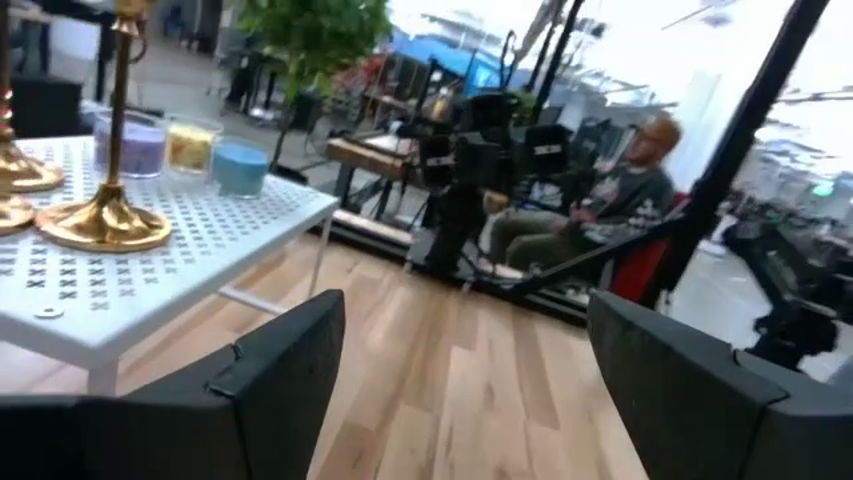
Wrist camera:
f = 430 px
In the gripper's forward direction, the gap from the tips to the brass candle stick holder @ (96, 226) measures 14.4 centimetres.
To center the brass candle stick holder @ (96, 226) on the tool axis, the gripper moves 20.8 centimetres left and 2.1 centimetres down.
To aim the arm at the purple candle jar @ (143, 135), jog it 25.9 centimetres left and 1.7 centimetres up.
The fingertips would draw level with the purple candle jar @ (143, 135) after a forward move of 28.3 centimetres.
